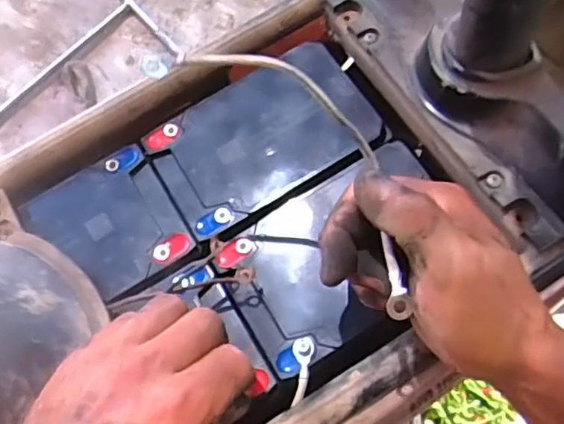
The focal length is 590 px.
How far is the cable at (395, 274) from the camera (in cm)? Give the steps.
Edges: (193, 54), (412, 315)
True span ≈ 15.2 cm
Span in pixels = sqrt((412 - 193)^2 + (315 - 54)^2) = 341 px
Depth = focal length * true span / span in pixels = 590 * 15.2 / 341 = 26.3 cm
